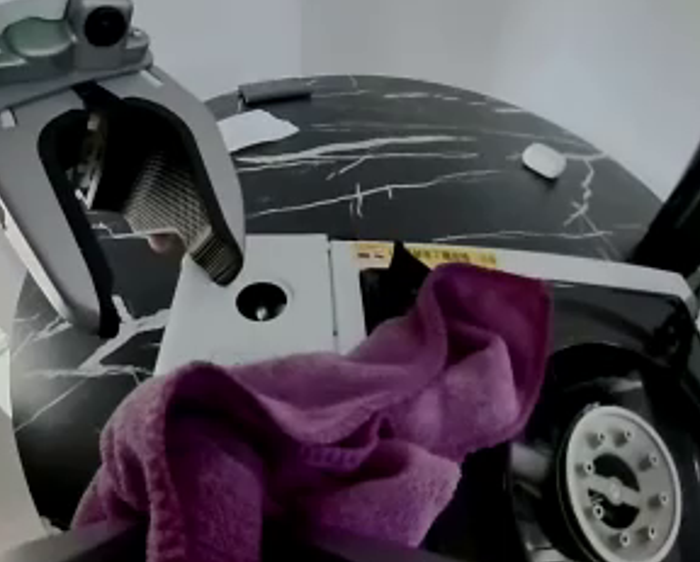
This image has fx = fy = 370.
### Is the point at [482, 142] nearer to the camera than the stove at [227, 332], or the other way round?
That's the stove at [227, 332].

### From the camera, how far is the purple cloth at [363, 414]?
The camera is 11.3 cm from the purple cloth at [363, 414].

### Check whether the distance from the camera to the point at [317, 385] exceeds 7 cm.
Yes.

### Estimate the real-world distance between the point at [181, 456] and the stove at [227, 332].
Roughly 8.1 cm in a straight line.

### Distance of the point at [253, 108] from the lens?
Approximately 52.4 cm.

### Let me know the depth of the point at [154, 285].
Estimated at 26.7 cm.

